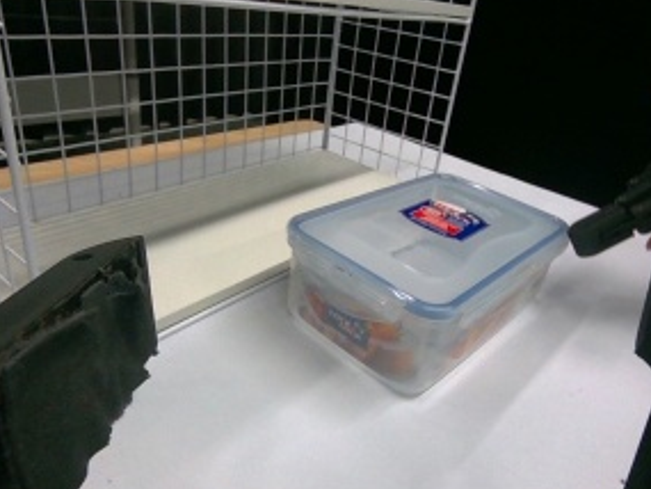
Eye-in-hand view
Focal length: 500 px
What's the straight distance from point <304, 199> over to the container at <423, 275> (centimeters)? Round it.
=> 23 centimeters
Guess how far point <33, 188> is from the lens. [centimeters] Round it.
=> 44 centimeters
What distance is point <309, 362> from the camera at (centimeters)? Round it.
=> 30 centimeters
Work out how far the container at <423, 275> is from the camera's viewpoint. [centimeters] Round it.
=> 27 centimeters
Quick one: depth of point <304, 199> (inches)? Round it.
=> 19 inches
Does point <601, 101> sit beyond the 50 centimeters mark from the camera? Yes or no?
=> yes
